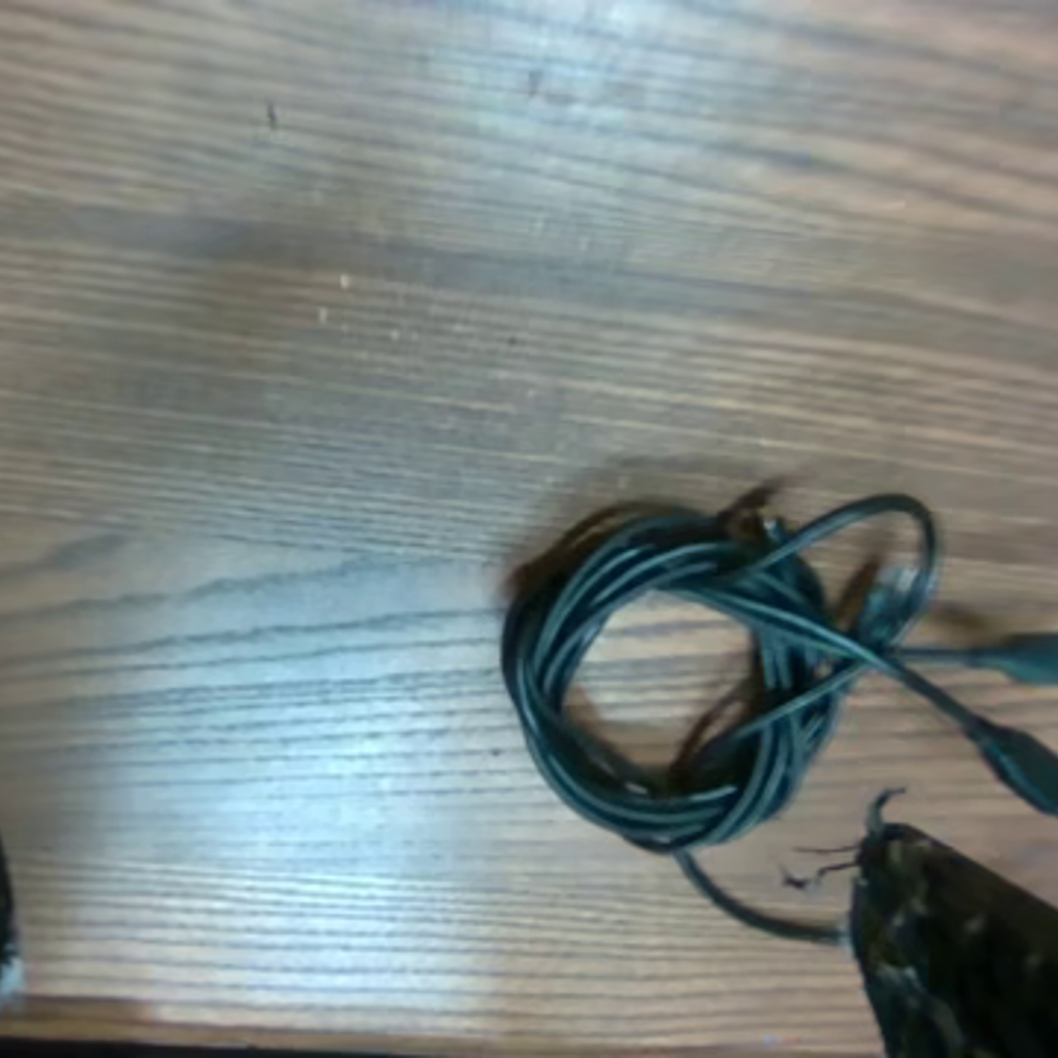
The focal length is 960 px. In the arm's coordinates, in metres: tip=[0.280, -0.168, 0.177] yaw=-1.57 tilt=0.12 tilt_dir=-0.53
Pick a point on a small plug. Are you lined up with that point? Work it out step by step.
Small plug: pixel (1033, 768)
Spot straight below the gripper: (396, 418)
Error right in the picture ≈ 0.210 m
Error up in the picture ≈ -0.116 m
Picture right, in the arm's axes = (cos(yaw), sin(yaw)) = (cos(-1.57), sin(-1.57)) = (0.001, -1.000)
Picture up, in the arm's axes = (-sin(yaw), cos(yaw)) = (1.000, 0.001)
Move = error right × picture right + error up × picture up = 0.210 × (0.001, -1.000) + (-0.116) × (1.000, 0.001) = (-0.116, -0.210) m
New position = tip + move = (0.280, -0.168) + (-0.116, -0.210) = (0.164, -0.378) m
Distance to move = √((-0.116)² + (-0.210)²) = 0.240 m
Lined up (within 0.02 m)? 0.240 ≥ 0.02, so no
